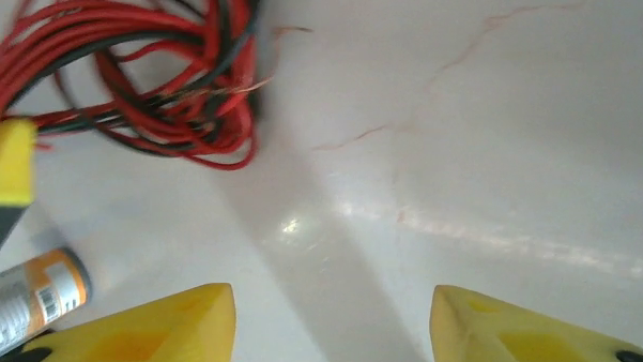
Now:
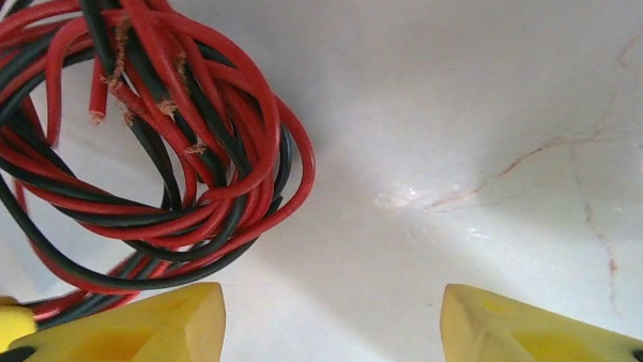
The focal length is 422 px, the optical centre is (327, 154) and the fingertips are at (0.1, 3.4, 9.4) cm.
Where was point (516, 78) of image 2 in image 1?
[376, 81]
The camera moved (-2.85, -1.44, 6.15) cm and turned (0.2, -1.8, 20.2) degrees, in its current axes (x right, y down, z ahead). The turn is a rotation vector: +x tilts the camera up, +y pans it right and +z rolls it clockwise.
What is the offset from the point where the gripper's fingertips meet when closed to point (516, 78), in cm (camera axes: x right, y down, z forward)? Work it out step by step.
In image 1: (376, 81)
Lens distortion: small
With the camera's turn undone = (376, 81) rotated by (-0.2, 1.8, -20.2) degrees = (361, 67)
Parallax in x = 361 − 516 = -155 px
Pixels from centre = 361 − 327 = 34 px
Depth = (focal length × move right − pixels from centre × move ahead) ÷ parallax = (422 × (-2.85) − 34 × 6.15) ÷ (-155) = (-1202.7 − 209.1) ÷ (-155) = -1411.8 ÷ (-155) = 9.1 cm
Right of the camera = (x − centre x) × depth ÷ focal length = (516 − 327) × 9.1 ÷ 422 = 4.1 cm
Down from the camera = (y − centre y) × depth ÷ focal length = (78 − 154) × 9.1 ÷ 422 = -1.6 cm
Offset = (right, down, depth) − fingertips = (4.1, -1.6, 9.1) − (0.1, 3.4, 9.4) = (4.0, -5.0, -0.3) cm
If I closed now, would that point be between the fingertips? no
